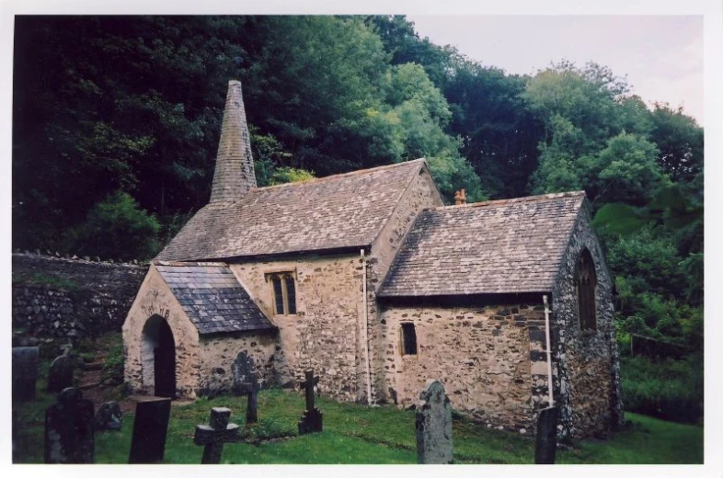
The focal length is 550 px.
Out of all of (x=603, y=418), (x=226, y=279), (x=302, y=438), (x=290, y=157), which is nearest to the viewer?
(x=302, y=438)

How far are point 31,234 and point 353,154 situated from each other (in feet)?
60.2

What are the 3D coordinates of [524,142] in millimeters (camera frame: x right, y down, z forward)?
(9208, -5421, 30891)

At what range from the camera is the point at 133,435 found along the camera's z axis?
823 cm

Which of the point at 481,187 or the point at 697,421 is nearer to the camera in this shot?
the point at 697,421

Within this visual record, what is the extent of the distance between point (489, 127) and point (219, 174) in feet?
58.2

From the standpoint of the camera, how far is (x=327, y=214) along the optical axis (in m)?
15.1

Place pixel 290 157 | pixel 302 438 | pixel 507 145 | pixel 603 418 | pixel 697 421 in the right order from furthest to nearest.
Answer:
pixel 507 145
pixel 290 157
pixel 603 418
pixel 302 438
pixel 697 421

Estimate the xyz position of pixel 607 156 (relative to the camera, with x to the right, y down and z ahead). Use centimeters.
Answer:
(1131, -378, 2517)

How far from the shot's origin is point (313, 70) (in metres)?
21.5

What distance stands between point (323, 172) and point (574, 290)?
17.5 metres

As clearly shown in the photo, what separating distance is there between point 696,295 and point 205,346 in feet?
33.7

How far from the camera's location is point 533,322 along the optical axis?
11289mm

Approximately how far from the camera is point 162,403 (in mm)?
8297

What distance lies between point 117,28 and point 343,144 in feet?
56.4

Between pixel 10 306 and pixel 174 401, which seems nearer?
pixel 10 306

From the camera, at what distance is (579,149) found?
90.8ft

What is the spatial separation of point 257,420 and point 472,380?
184 inches

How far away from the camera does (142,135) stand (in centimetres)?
1587

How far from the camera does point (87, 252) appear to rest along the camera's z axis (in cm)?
1706

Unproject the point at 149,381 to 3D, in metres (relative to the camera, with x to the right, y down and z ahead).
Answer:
(-5.43, 3.66, 14.02)

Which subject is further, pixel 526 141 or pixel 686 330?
pixel 526 141

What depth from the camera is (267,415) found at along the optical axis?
38.8 feet
